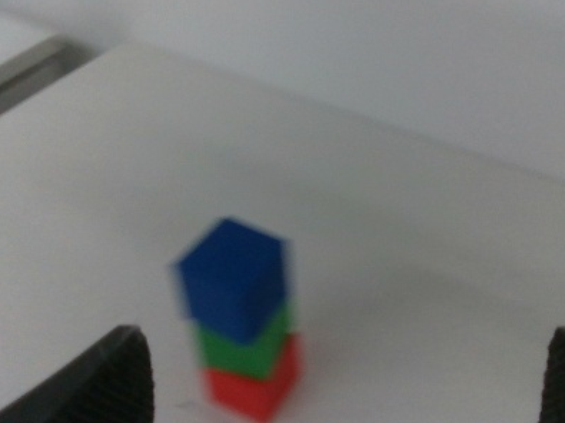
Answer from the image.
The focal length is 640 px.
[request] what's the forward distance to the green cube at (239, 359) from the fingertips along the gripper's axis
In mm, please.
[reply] 259 mm.
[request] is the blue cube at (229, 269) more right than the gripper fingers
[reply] No.
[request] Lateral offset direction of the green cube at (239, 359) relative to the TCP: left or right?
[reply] Left.
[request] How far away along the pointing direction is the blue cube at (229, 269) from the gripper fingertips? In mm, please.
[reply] 234 mm.
